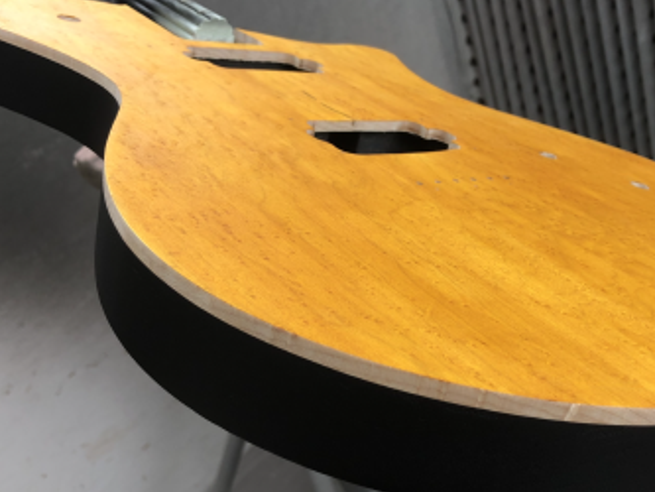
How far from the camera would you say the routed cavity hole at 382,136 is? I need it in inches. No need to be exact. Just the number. 24
